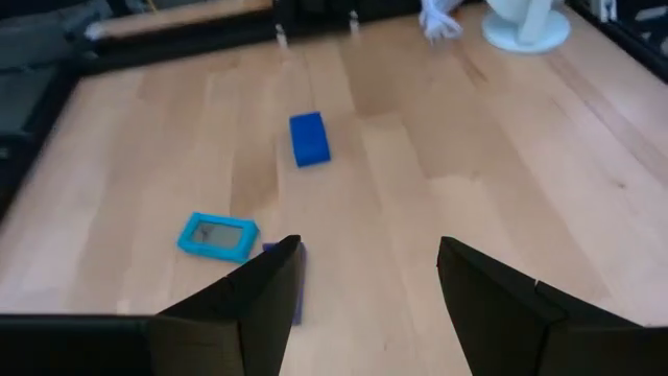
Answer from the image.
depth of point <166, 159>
About 37.4cm.
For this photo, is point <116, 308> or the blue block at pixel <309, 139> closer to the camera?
Point <116, 308> is nearer the lens.
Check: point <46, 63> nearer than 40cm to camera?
no
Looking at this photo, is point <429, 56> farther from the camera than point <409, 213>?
yes
